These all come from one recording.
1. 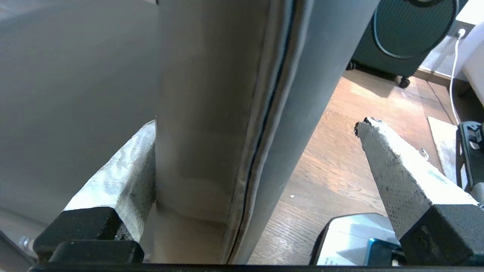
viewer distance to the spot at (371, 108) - 128.9 centimetres.
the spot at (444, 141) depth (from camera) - 118.6 centimetres.
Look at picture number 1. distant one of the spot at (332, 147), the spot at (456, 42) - The spot at (456, 42).
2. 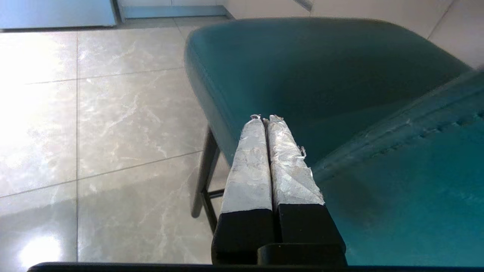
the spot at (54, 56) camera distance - 125.2 centimetres.
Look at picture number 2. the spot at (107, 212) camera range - 75.0 centimetres.
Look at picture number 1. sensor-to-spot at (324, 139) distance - 111.9 centimetres.
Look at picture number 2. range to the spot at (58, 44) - 132.5 centimetres.
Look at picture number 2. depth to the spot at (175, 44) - 151.2 centimetres.
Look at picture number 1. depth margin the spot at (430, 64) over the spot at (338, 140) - 43.3 centimetres.
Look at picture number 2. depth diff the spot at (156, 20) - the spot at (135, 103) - 58.4 centimetres.
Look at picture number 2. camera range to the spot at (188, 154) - 95.0 centimetres.
